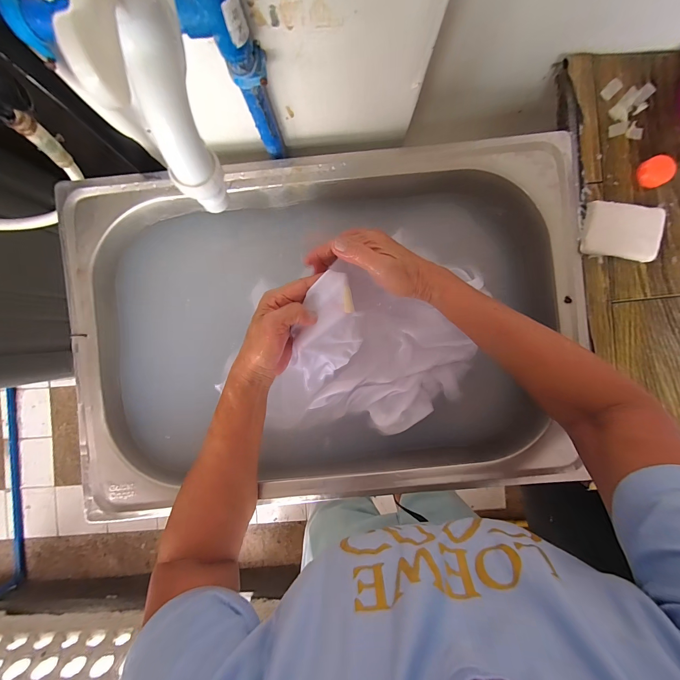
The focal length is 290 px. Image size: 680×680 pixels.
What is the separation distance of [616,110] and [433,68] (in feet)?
0.704

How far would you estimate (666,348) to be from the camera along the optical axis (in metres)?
0.340

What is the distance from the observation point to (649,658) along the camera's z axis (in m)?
0.144

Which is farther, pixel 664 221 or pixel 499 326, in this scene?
pixel 664 221

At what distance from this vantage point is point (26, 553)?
3.770 ft

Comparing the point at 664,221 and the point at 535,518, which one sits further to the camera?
the point at 535,518

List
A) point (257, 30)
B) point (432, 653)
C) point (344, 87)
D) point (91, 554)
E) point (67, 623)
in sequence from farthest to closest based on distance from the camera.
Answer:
point (91, 554) → point (67, 623) → point (344, 87) → point (257, 30) → point (432, 653)

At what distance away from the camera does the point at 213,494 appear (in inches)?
11.33

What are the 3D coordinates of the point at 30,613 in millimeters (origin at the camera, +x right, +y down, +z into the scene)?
(-1140, 1005, 1078)

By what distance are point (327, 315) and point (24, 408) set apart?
5.032 ft

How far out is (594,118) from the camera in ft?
1.101

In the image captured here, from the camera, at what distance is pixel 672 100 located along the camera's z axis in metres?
0.328

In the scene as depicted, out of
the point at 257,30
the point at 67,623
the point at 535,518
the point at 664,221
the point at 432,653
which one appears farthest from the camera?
the point at 67,623

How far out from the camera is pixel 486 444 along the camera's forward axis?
41.3 cm

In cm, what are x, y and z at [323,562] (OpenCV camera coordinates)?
(-1.5, 19.7, 26.0)

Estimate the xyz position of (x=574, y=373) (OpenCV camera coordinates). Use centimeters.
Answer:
(21.3, 3.0, 26.7)

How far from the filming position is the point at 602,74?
1.101 feet

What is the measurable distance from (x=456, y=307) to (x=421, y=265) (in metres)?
0.055

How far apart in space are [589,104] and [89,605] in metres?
2.020

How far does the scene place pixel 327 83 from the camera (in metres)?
0.280

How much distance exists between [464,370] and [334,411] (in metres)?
0.185

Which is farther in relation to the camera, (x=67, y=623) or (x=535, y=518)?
(x=67, y=623)

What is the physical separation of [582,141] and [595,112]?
35mm
